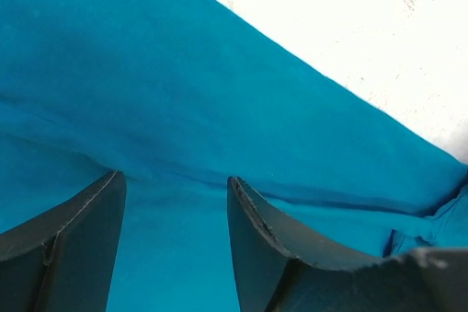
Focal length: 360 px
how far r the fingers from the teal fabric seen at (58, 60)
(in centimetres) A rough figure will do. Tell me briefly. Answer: My estimate: 8 cm.
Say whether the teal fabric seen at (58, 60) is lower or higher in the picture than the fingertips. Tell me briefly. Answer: In the picture, the teal fabric seen at (58, 60) appears higher than the fingertips.
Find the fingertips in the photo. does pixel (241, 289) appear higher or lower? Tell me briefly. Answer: Pixel (241, 289) is lower in the photo.
